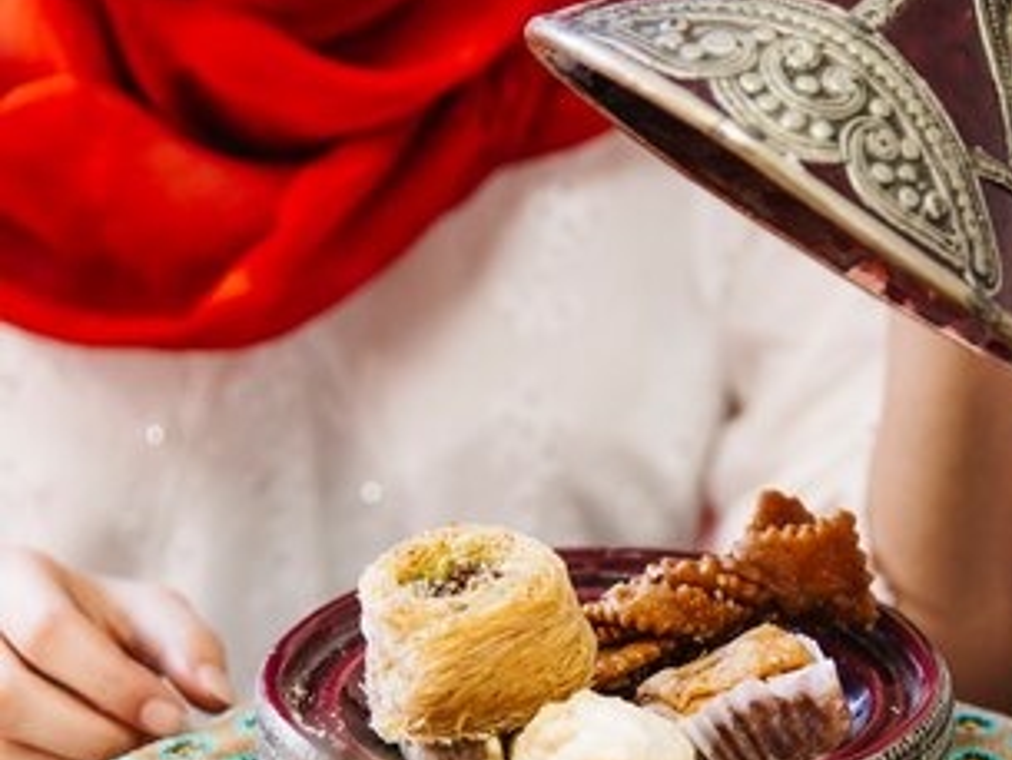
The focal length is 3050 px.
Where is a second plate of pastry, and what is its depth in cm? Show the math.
Location: (605, 705)
Endpoints: (260, 698), (950, 711)
Apparent size = sqrt((950 - 260)**2 + (711 - 698)**2) = 690 px
Actual size ~ 16.4 cm
Distance from the camera = focal length * actual size / apparent size = 3050 * 16.4 / 690 = 72.5 cm
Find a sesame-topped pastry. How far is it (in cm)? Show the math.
Location: (734, 589)
Endpoints: (598, 635), (861, 545)
Apparent size = sqrt((861 - 598)**2 + (635 - 545)**2) = 278 px
Actual size ~ 7.1 cm
Distance from the camera = focal length * actual size / apparent size = 3050 * 7.1 / 278 = 77.9 cm
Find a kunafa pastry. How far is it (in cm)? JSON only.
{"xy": [469, 642], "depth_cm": 71.6}
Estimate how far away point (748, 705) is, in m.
0.721
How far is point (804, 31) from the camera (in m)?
0.634
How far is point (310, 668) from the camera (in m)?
0.781
